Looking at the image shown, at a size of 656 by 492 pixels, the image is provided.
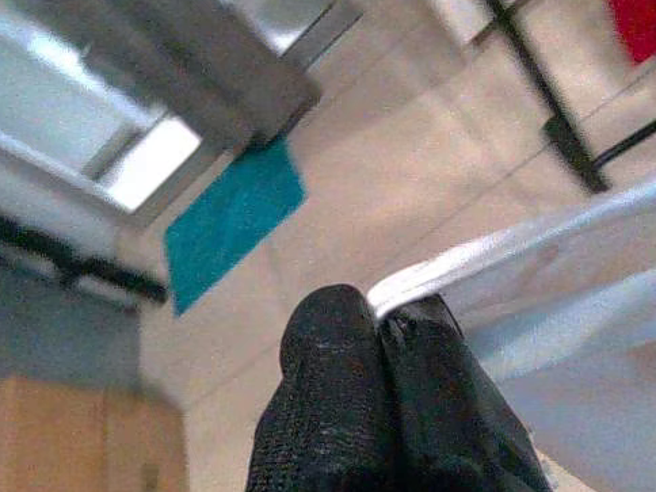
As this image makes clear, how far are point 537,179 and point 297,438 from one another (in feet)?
3.069

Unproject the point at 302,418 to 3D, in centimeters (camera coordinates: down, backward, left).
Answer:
(1.9, -6.1, 0.3)

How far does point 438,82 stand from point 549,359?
109.4 centimetres

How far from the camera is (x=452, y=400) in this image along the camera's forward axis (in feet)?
0.205

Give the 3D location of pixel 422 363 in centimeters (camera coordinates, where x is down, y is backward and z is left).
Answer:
(1.5, -6.8, -1.2)

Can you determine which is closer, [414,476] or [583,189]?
[414,476]

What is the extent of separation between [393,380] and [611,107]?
0.959m

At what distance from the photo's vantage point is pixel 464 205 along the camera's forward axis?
978mm

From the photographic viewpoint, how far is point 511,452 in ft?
0.202

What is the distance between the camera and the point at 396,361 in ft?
0.232

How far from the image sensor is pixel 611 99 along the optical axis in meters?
0.889

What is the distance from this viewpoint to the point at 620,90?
88.8 cm

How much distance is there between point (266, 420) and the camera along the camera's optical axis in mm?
66

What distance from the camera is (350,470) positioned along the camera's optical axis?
55 mm

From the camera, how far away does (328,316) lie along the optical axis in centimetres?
7.7

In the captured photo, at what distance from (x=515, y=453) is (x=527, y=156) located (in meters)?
0.952

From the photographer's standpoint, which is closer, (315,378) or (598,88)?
(315,378)

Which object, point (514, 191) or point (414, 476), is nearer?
point (414, 476)

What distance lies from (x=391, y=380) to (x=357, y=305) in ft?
0.051

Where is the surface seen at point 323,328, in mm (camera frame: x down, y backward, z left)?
(11, -74, 1)

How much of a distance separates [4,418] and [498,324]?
3.427ft
